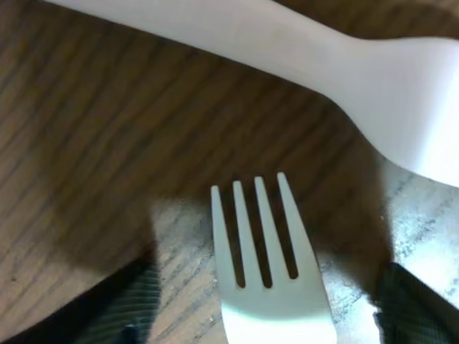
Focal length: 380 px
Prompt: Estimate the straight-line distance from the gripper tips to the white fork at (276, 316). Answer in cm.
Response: 0.8 centimeters.

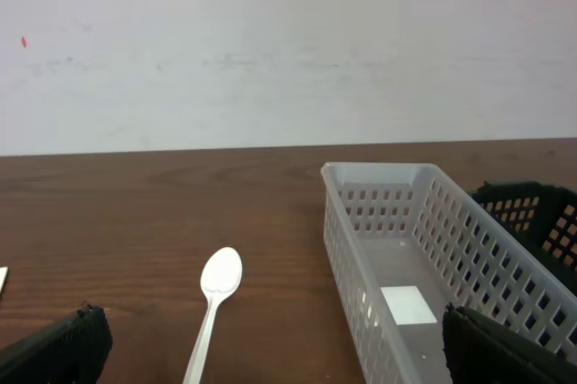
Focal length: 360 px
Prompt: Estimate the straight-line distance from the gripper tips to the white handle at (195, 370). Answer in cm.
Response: 20.4 centimeters.

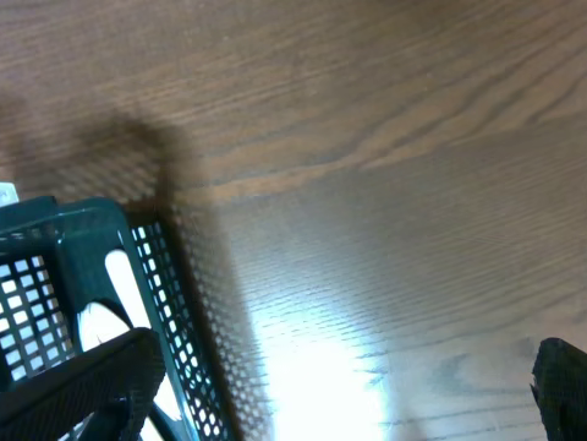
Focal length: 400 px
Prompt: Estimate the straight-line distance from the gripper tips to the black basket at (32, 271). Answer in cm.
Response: 33.4 centimeters.

